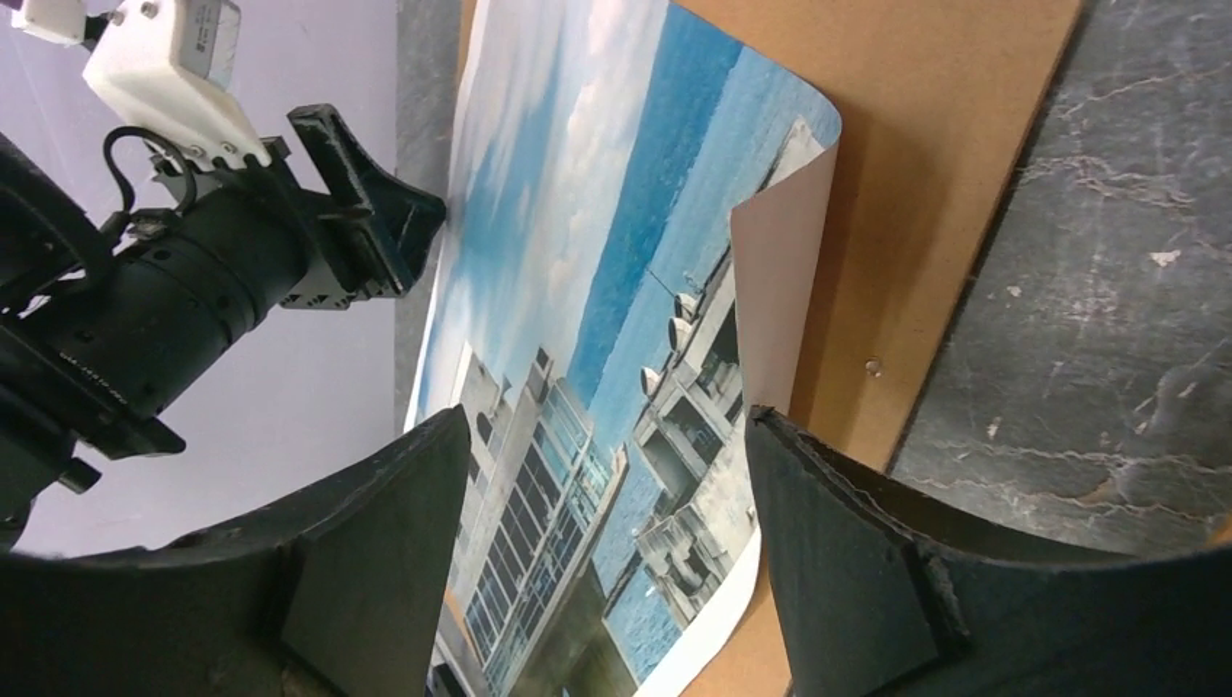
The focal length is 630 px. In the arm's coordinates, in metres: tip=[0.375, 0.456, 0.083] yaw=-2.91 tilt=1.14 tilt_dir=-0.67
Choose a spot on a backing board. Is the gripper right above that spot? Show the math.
Backing board: pixel (930, 174)
Going straight down, the gripper lands at: (792, 392)
Offset right in the image ≈ 0.041 m
Offset up in the image ≈ 0.058 m
Image right, in the arm's axes = (cos(yaw), sin(yaw)) = (cos(-2.91), sin(-2.91)) = (-0.973, -0.230)
Image up, in the arm's axes = (-sin(yaw), cos(yaw)) = (0.230, -0.973)
Move = offset right × image right + offset up × image up = 0.041 × (-0.973, -0.230) + 0.058 × (0.230, -0.973) = (-0.027, -0.066) m
Goal = tip + move = (0.375, 0.456) + (-0.027, -0.066) = (0.348, 0.390) m
Length of the move = √((-0.027)² + (-0.066)²) = 0.071 m
Lined up (within 0.02 m)? 0.071 ≥ 0.02, so no
